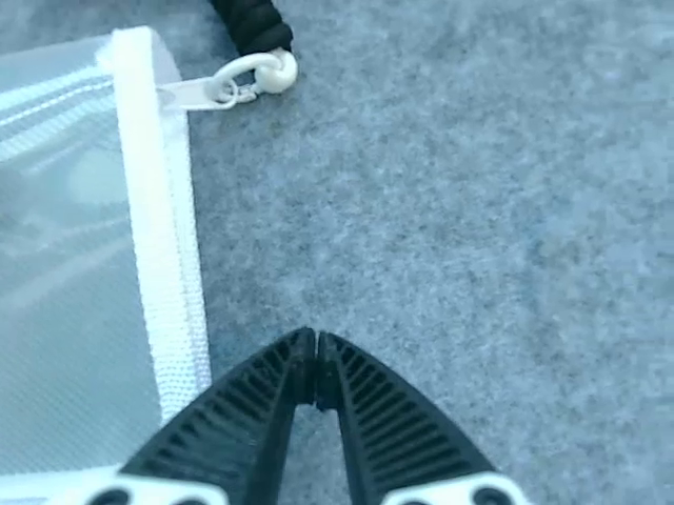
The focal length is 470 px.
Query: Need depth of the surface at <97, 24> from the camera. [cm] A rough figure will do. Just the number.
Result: 16
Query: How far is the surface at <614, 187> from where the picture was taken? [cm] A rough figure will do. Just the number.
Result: 15
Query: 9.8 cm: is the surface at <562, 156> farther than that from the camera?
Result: yes
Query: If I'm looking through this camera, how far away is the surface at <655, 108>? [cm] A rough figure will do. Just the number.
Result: 15
